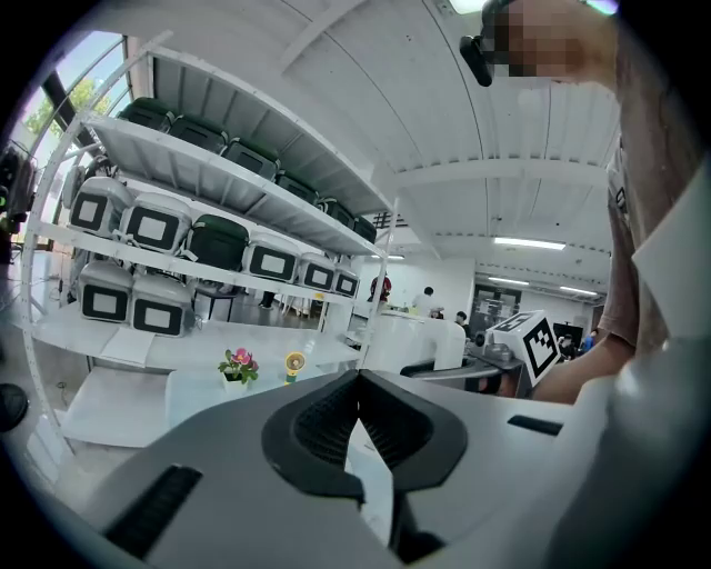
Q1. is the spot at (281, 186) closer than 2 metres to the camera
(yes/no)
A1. yes

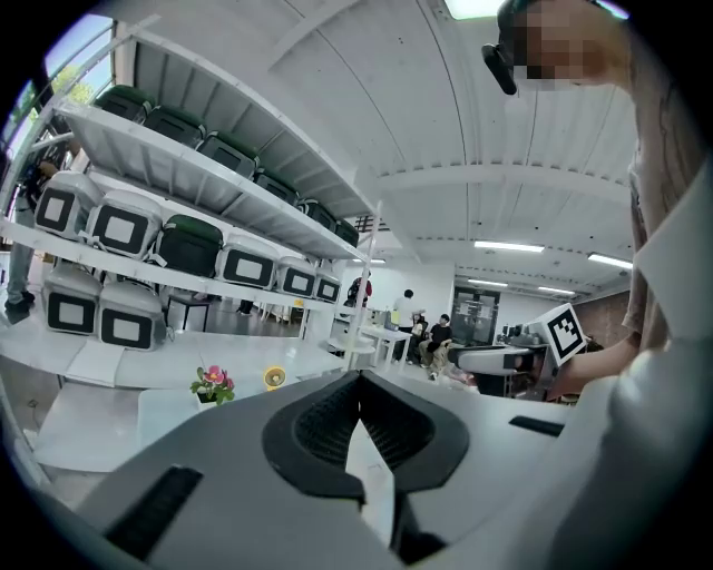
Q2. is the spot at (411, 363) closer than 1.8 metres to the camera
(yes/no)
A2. no

